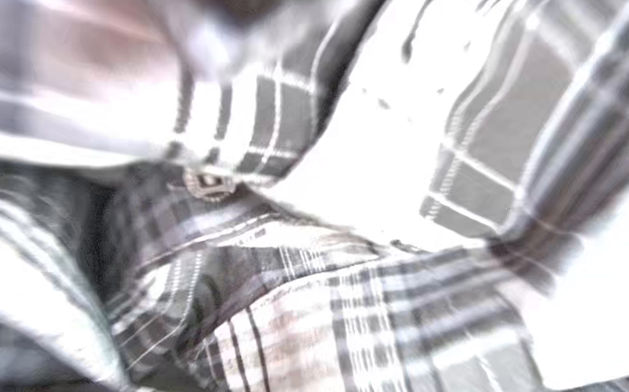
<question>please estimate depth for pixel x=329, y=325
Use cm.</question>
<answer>11.6 cm</answer>
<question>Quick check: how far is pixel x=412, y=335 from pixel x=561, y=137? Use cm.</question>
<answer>6.5 cm</answer>
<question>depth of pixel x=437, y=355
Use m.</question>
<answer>0.111 m</answer>
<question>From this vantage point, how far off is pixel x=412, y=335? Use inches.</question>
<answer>4.5 in</answer>
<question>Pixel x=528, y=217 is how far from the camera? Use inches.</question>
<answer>4.4 in</answer>
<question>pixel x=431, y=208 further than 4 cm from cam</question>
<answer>yes</answer>
